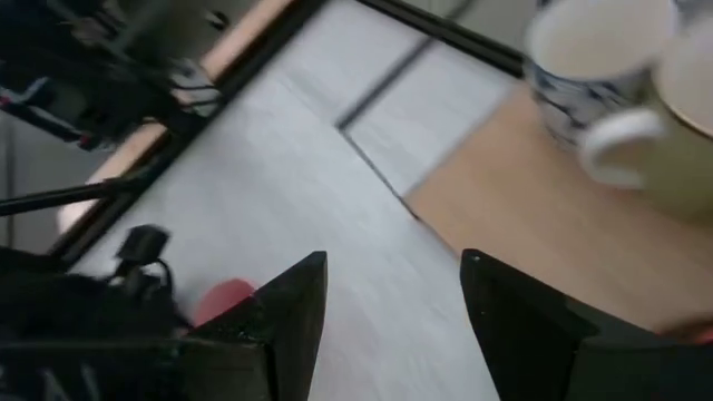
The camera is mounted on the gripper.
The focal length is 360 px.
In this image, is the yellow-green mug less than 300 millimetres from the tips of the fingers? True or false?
true
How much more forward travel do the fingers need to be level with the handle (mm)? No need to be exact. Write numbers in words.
one hundred eleven millimetres
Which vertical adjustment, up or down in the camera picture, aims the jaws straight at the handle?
up
